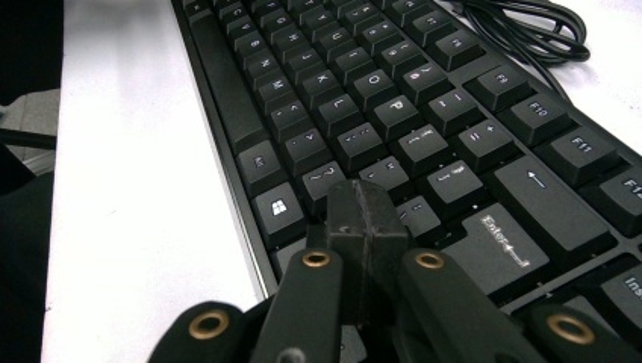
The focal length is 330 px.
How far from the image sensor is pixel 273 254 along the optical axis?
4.45 inches

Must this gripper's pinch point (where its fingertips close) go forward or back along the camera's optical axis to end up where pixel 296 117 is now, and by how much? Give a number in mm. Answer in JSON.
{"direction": "forward", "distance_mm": 28}

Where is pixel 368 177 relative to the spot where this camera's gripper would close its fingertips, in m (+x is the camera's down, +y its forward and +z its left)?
(-0.008, 0.006, -0.008)

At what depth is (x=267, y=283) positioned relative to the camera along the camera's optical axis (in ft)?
0.33

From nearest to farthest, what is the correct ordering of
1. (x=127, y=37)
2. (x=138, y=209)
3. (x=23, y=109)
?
(x=138, y=209) → (x=127, y=37) → (x=23, y=109)

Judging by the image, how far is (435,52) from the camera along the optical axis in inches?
5.73

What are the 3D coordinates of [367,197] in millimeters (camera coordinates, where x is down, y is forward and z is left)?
(4, 82, -12)

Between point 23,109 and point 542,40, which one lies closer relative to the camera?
point 542,40

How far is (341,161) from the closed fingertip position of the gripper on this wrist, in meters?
0.02

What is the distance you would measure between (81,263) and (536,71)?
0.739 feet

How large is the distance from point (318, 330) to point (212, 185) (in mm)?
116

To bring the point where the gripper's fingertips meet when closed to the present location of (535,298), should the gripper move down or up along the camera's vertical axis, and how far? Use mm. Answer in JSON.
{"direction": "down", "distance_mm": 26}

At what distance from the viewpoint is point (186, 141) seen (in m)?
0.17

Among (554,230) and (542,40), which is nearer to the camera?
(554,230)

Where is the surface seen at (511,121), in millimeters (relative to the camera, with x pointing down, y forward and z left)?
(-22, 119, -69)

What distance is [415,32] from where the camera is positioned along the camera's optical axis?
15.4 centimetres

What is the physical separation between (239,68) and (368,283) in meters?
0.14

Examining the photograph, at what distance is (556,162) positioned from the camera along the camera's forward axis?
0.11m

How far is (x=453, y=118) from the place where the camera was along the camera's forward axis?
0.12 meters

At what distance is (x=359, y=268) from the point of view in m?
0.07

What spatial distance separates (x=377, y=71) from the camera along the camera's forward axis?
0.472 ft

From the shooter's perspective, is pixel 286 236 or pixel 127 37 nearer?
pixel 286 236

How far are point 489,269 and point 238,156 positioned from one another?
0.10 metres

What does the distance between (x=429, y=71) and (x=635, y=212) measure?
83 mm

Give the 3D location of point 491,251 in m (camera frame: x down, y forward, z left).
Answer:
(0.021, 0.096, -0.050)

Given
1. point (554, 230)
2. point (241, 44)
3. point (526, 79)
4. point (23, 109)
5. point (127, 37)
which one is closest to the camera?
point (554, 230)

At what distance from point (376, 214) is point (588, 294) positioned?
0.210ft
